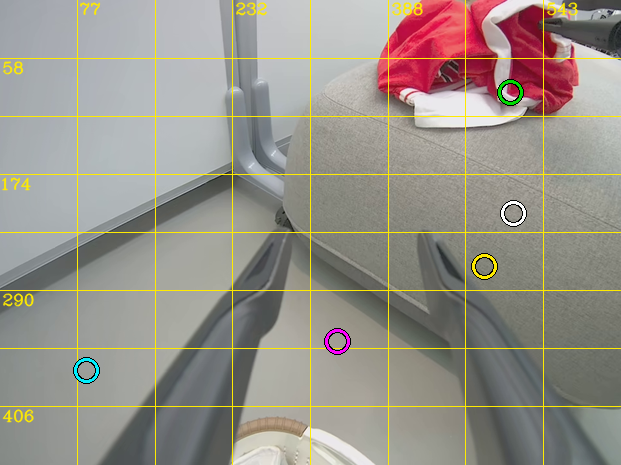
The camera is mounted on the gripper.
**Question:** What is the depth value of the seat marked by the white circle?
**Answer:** 11.9in

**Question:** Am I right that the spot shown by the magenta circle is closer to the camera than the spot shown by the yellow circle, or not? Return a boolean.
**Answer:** false

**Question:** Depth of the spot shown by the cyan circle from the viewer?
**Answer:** 18.0in

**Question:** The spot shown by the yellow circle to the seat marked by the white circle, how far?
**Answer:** 2.7in

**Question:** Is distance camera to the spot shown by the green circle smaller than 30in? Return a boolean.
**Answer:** true

